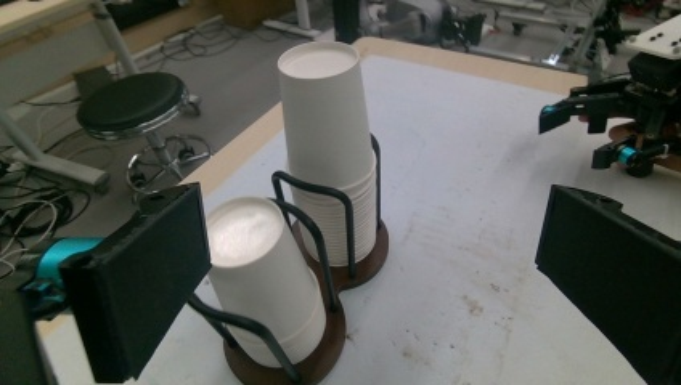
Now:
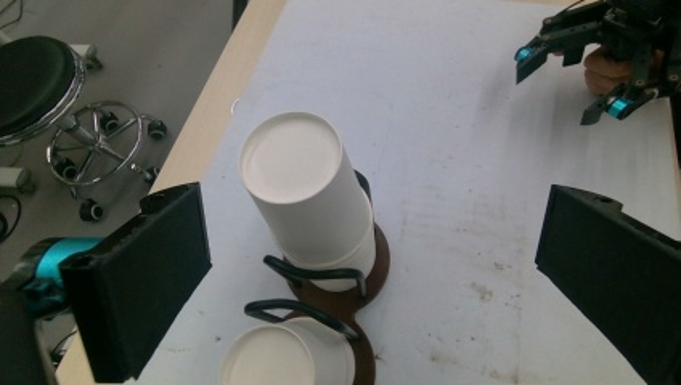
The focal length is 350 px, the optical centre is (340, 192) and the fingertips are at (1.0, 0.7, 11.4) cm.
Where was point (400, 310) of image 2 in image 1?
[385, 301]
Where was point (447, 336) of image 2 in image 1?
[425, 336]
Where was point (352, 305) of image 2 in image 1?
[339, 281]
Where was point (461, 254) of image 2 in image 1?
[459, 268]
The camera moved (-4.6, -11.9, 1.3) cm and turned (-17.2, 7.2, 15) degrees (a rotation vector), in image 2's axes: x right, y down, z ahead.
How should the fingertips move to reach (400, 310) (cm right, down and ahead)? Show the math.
Same point in image 1: (385, 301)
Lens distortion: small
Without the rotation = (385, 301) rotated by (17.2, -7.2, -15) degrees = (352, 184)
Shift in y = 184 - 310 = -126 px
Pixels from centre = 184 - 192 = -8 px
Depth = (focal length * move down - pixels from centre * move ahead) / shift = (350 * (-11.9) - (-8) * 1.3) / (-126) = (-4165 - (-10.4)) / (-126) = -4154.6 / (-126) = 33.0 cm
Right of the camera = (x - centre x) * depth / focal length = (400 - 340) * 33.0 / 350 = 5.7 cm
Down from the camera = (y - centre y) * depth / focal length = (310 - 192) * 33.0 / 350 = 11.1 cm
Offset = (right, down, depth) - fingertips = (5.7, 11.1, 33.0) - (1.0, 0.7, 11.4) = (4.7, 10.4, 21.6) cm
Between the fingers? no
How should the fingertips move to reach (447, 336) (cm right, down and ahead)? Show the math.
Same point in image 1: (425, 336)
Lens distortion: small
Without the rotation = (425, 336) rotated by (17.2, -7.2, -15) degrees = (394, 204)
Shift in y = 204 - 336 = -132 px
Pixels from centre = 204 - 192 = 12 px
Depth = (focal length * move down - pixels from centre * move ahead) / shift = (350 * (-11.9) - 12 * 1.3) / (-132) = (-4165 - 15.6) / (-132) = -4180.6 / (-132) = 31.7 cm
Right of the camera = (x - centre x) * depth / focal length = (447 - 340) * 31.7 / 350 = 9.7 cm
Down from the camera = (y - centre y) * depth / focal length = (336 - 192) * 31.7 / 350 = 13.0 cm
Offset = (right, down, depth) - fingertips = (9.7, 13.0, 31.7) - (1.0, 0.7, 11.4) = (8.7, 12.3, 20.3) cm
Between the fingers? no
